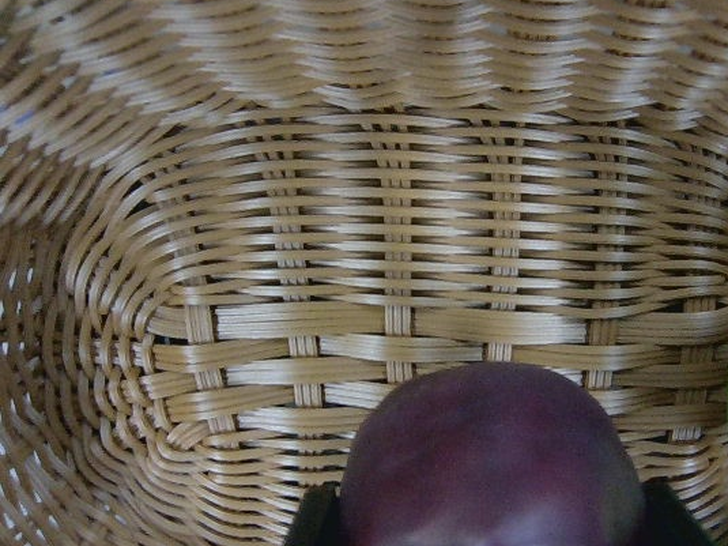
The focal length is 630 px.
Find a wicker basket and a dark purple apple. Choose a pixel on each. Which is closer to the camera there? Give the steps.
Wicker basket: pixel (301, 185), depth ≈ 19.1 cm
Dark purple apple: pixel (494, 496), depth ≈ 12.3 cm
Depths: 12.3 < 19.1
Answer: dark purple apple
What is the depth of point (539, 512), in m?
0.123
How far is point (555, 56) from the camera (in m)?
0.172
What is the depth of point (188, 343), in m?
0.201
